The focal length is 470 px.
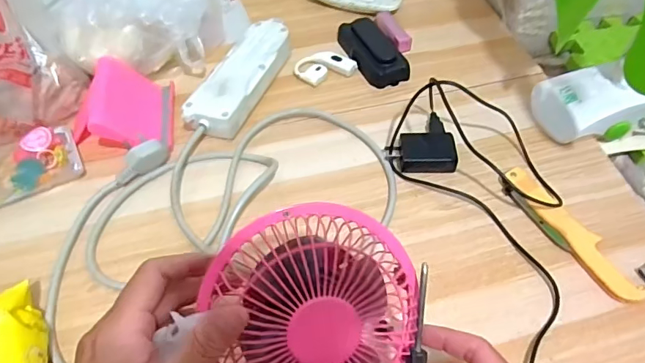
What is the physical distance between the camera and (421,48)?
582mm

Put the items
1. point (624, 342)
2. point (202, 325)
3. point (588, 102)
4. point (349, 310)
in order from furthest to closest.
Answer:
point (588, 102) > point (624, 342) > point (349, 310) > point (202, 325)

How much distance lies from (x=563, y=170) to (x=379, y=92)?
8.36 inches

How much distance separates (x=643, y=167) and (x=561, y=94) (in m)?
0.14

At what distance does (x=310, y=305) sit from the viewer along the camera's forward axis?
241 mm

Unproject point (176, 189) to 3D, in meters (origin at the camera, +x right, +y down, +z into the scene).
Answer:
(-0.129, 0.008, 0.422)

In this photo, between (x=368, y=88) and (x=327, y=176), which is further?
(x=368, y=88)

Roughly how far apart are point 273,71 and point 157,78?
5.18 inches

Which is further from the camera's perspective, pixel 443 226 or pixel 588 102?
pixel 588 102

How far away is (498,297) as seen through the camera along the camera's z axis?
0.38 metres

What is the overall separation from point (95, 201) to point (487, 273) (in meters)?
0.35

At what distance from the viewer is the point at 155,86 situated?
522 millimetres

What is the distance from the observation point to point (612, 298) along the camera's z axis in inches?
14.39

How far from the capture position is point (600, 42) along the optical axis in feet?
1.96

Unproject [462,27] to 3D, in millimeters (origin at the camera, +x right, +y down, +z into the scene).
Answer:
(183, -198, 607)

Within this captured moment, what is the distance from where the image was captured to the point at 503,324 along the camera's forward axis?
14.19 inches

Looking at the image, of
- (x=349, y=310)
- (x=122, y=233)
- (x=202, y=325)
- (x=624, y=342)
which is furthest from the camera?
(x=122, y=233)

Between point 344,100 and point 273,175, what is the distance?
133mm

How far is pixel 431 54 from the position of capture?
0.57m

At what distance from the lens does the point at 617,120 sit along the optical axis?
0.47 meters

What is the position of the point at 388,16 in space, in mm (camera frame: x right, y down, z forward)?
(85, -207, 598)

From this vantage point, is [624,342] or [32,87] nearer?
[624,342]

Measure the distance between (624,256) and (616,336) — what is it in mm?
82
